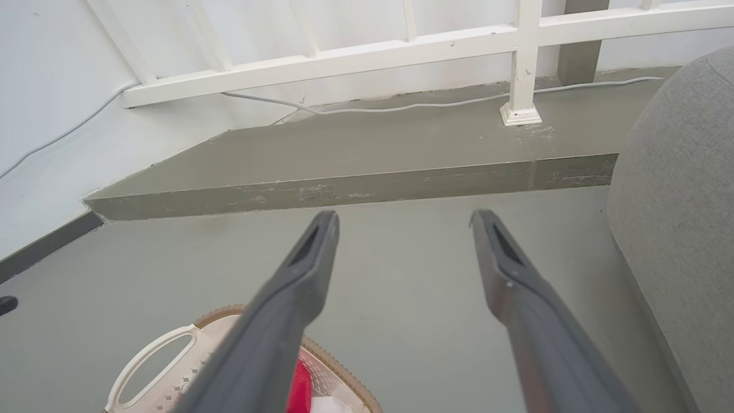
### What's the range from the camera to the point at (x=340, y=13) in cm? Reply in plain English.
The point at (x=340, y=13) has a depth from the camera of 80.4 centimeters.

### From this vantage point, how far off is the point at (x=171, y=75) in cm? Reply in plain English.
From the lens, the point at (x=171, y=75) is about 80.3 centimeters away.

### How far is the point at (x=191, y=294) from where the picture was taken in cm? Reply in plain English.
Along the camera's viewing axis, the point at (x=191, y=294) is 63.9 centimeters out.

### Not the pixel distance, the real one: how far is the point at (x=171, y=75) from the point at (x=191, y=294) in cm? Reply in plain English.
The point at (x=171, y=75) and the point at (x=191, y=294) sit about 51.4 centimeters from each other.

